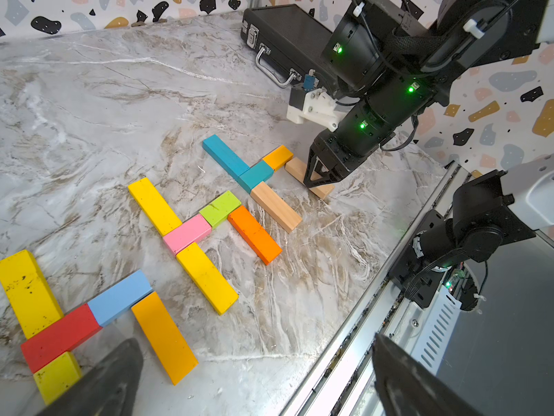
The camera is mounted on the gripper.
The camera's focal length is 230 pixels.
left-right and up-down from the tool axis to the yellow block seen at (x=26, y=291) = 24 centimetres to the left, 9 centimetres down
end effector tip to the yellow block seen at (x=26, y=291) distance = 28 centimetres
